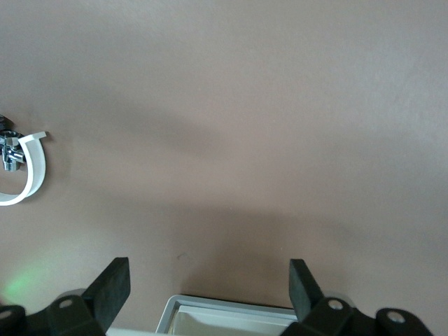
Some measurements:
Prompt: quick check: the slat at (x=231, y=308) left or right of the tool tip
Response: Right.

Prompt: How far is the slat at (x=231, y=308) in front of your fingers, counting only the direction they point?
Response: Approx. 25.9 centimeters.

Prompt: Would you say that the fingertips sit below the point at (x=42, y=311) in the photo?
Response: No.

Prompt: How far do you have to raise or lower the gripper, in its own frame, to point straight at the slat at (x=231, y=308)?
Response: 18.4 centimeters down.

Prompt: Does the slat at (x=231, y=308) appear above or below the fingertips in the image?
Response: Below.

